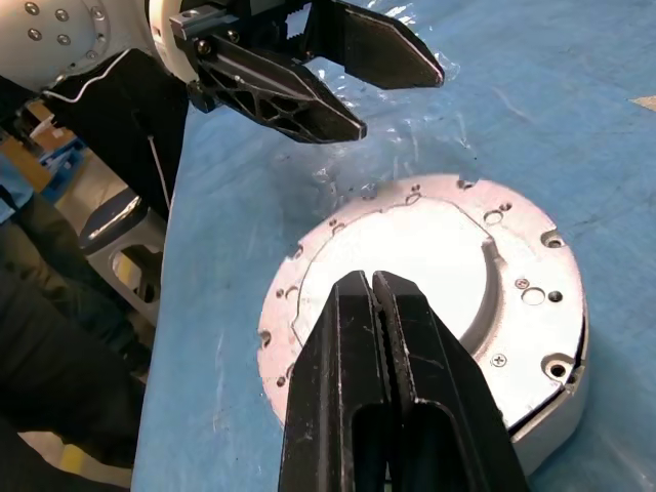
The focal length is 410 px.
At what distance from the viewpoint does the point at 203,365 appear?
19.9 cm

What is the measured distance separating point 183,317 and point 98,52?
144 mm

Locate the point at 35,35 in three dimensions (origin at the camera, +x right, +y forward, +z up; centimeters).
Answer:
(-13.2, 18.3, 9.8)

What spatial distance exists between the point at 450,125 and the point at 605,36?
3.99 inches

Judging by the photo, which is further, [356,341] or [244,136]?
[244,136]

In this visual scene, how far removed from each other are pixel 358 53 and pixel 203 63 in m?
0.064

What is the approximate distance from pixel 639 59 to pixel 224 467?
274 mm

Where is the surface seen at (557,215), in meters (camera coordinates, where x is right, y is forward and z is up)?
(0.095, 0.164, 0.013)

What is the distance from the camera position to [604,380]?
11.9 centimetres

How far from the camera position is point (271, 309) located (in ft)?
0.436

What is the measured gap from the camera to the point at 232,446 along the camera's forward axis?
0.161 m

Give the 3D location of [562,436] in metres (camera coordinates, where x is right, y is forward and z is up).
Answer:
(0.059, 0.099, -0.046)

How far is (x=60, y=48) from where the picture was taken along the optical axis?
0.189 metres

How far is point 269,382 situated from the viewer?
117 millimetres

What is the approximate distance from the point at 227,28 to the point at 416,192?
97 millimetres

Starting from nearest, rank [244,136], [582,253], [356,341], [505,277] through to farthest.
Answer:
[356,341] → [505,277] → [582,253] → [244,136]

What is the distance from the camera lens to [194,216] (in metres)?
0.313

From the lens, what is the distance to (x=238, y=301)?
21.9cm

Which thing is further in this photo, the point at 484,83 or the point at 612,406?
the point at 484,83

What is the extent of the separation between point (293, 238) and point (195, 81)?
0.318ft

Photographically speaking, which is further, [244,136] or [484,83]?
[244,136]

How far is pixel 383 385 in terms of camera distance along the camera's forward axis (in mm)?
61

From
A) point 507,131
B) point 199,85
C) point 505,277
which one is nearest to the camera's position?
point 505,277
